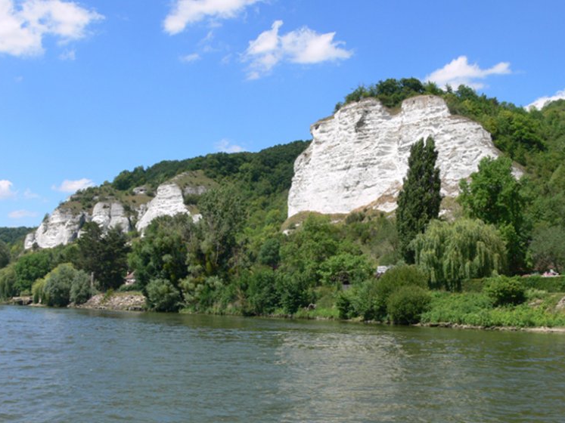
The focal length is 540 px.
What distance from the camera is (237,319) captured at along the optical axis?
4001 centimetres

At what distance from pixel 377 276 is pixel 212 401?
106ft

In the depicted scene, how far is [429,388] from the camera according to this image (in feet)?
43.9

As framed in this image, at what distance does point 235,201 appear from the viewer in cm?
5528

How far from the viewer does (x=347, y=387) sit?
13.4 metres

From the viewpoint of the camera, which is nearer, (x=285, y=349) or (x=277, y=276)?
(x=285, y=349)

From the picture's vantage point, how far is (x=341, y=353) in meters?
19.5

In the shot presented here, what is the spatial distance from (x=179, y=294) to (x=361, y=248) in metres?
21.5

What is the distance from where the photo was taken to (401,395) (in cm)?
1258

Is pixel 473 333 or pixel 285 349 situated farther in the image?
pixel 473 333

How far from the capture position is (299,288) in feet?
144

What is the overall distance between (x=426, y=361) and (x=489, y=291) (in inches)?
658

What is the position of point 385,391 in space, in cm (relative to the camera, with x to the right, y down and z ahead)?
(245, 431, 1297)

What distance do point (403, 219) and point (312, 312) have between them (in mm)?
9909

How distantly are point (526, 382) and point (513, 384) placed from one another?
416 millimetres

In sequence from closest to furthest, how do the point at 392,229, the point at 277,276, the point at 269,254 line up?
the point at 277,276, the point at 392,229, the point at 269,254

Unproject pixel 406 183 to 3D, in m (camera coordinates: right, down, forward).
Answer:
(9.42, -2.10, 41.29)

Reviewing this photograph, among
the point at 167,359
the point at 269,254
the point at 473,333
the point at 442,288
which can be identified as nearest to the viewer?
the point at 167,359

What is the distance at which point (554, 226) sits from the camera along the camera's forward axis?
44.3m

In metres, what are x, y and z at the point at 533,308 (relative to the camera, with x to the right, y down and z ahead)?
(14.17, 5.49, 30.73)

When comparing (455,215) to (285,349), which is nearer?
(285,349)

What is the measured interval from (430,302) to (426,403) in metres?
23.4

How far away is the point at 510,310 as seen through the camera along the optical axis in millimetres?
31399
